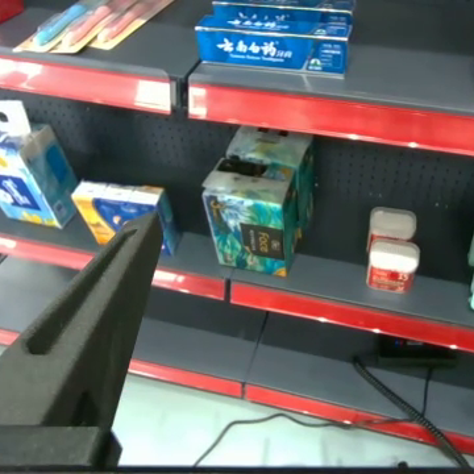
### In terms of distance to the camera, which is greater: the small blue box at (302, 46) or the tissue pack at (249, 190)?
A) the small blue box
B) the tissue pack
B)

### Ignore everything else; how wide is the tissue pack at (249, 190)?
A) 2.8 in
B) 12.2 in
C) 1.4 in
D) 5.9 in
D)

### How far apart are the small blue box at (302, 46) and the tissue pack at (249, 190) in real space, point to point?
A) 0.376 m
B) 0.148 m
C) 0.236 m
C)

